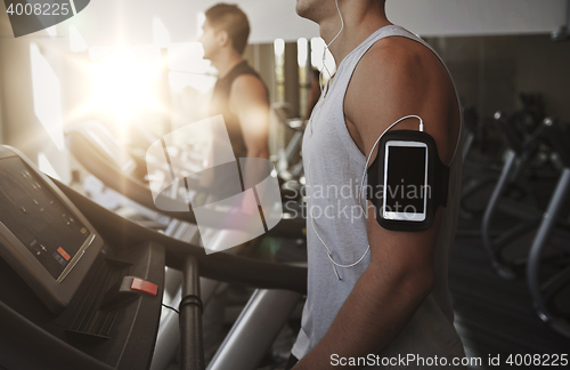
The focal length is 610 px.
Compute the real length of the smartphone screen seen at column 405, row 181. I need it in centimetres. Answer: 11.0cm.
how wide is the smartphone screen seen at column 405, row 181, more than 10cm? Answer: No.
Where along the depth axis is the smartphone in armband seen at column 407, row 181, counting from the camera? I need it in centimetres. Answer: 87.0cm.
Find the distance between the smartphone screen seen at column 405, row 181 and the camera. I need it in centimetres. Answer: 87.0cm.
